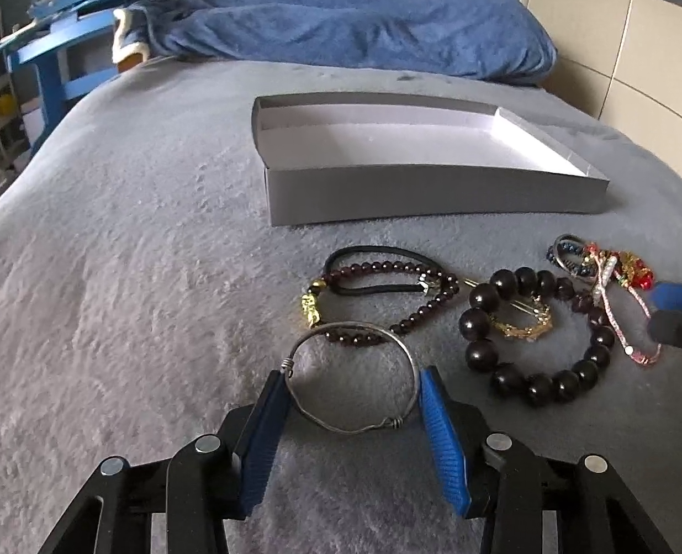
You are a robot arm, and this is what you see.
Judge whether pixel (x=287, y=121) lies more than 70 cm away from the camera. no
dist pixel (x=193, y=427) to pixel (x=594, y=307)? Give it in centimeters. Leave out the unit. 20.0
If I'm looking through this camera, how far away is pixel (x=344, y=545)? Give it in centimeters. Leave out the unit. 7.7
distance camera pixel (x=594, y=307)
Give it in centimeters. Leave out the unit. 14.9
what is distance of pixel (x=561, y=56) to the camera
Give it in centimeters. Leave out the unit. 123.9
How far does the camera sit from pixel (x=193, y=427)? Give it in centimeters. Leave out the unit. 10.3
